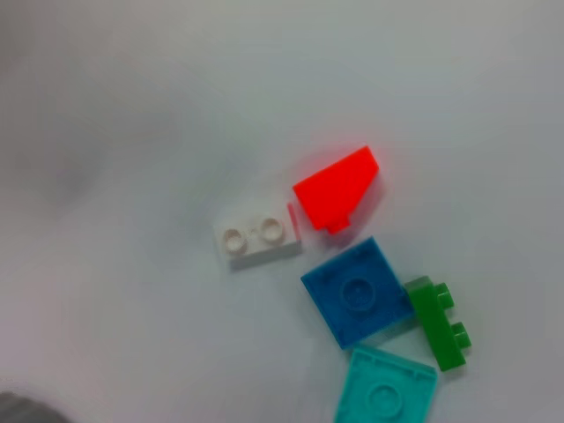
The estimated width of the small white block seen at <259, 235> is 3.2 cm.
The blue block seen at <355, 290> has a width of 3.0 cm.
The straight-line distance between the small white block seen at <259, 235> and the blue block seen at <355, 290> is 4.2 cm.
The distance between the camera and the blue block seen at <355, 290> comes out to 20.1 cm.
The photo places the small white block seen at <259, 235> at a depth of 20.5 cm.
